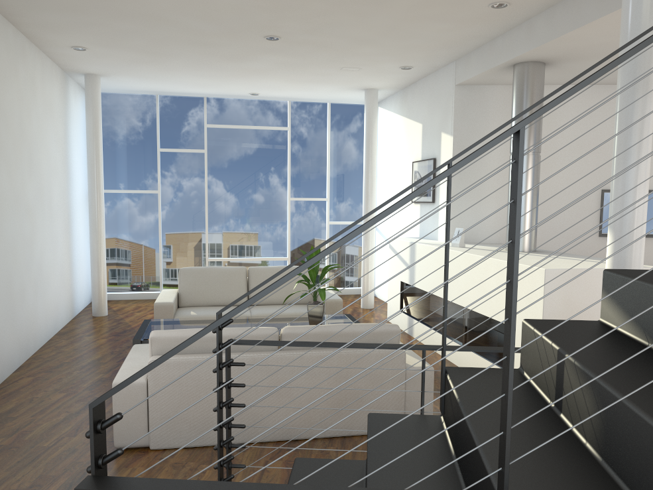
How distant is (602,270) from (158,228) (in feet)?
17.1

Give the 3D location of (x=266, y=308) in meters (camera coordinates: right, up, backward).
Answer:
(-0.54, -0.57, -5.24)

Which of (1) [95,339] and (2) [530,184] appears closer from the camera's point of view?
(2) [530,184]

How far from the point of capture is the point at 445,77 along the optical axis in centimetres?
529

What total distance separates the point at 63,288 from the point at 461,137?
12.8 ft

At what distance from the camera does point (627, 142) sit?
8.11ft

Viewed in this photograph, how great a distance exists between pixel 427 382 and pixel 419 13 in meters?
2.34

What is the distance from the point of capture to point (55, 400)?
11.4ft

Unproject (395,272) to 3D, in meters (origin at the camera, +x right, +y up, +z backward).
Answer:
(0.67, -0.27, -5.68)

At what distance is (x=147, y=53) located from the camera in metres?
4.96

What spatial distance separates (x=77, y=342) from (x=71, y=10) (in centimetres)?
259

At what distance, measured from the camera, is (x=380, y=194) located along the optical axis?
7.19m

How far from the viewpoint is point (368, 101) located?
21.0 ft

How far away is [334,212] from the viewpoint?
7488mm

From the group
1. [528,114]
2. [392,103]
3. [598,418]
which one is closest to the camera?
[598,418]

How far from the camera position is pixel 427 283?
4866 millimetres

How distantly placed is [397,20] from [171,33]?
5.42 ft

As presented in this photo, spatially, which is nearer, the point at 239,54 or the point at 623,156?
the point at 623,156

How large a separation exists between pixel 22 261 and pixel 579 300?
3773 mm

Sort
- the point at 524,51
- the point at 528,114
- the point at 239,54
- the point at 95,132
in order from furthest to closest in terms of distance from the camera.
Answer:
1. the point at 95,132
2. the point at 239,54
3. the point at 528,114
4. the point at 524,51

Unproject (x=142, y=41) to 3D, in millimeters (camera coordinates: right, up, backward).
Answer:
(-1418, 1565, -4584)

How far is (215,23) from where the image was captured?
13.4ft
